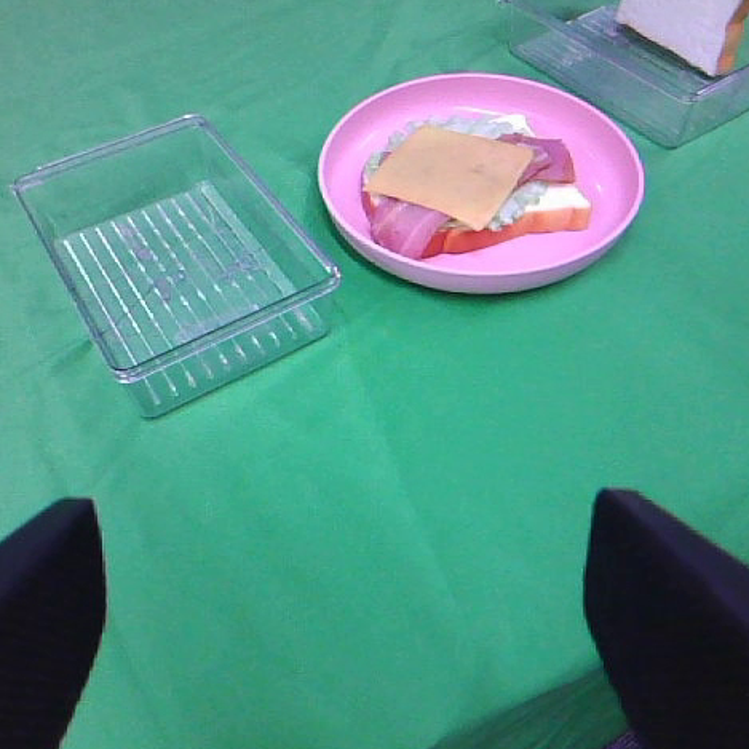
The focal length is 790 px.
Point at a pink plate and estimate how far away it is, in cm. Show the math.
Position in the image: (609, 170)
Edges: (320, 183), (642, 183)
Size in pixels = 642 - 320 = 322 px
Physical size ≈ 20.7 cm
Depth = focal length · physical size / size in pixels = 790 · 20.7 / 322 = 50.8 cm
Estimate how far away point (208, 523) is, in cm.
39.4
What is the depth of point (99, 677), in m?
0.348
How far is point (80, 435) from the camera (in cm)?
43.0
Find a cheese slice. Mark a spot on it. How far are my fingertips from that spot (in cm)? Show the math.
Where the fingertips would meet: at (341, 549), depth ≈ 12.1 cm
Cheese slice: at (460, 176), depth ≈ 51.1 cm
Forward = object depth - fingertip depth = 51.1 - 12.1 = 39.0 cm
Right of the fingertips ≈ 7.7 cm
Down from the fingertips ≈ -13.9 cm
Straight-line distance = √(forward² + right² + down²) = √(39.0² + 7.7² + (-13.9)²) = 42.1 cm
